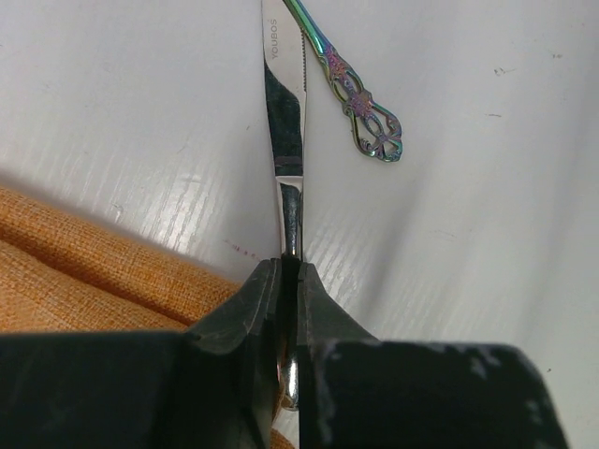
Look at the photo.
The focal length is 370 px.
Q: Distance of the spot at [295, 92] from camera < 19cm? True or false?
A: True
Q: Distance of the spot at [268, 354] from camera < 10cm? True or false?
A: True
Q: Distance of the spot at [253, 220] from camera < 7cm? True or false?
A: False
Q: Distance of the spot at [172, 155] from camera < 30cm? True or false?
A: True
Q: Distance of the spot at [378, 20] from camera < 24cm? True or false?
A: True
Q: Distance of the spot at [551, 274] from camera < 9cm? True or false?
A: False
